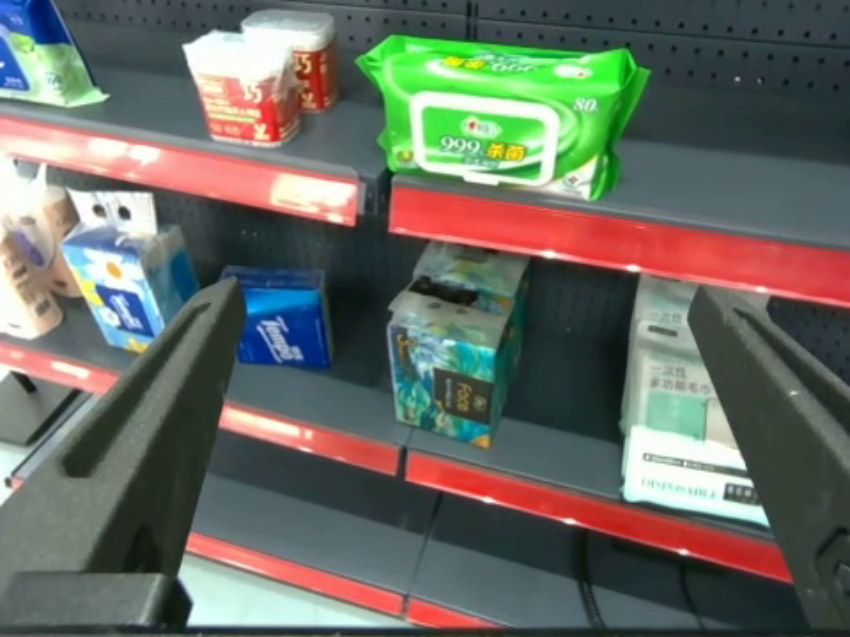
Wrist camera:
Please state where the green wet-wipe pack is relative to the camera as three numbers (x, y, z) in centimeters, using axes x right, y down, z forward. (5.7, -15.4, 42.4)
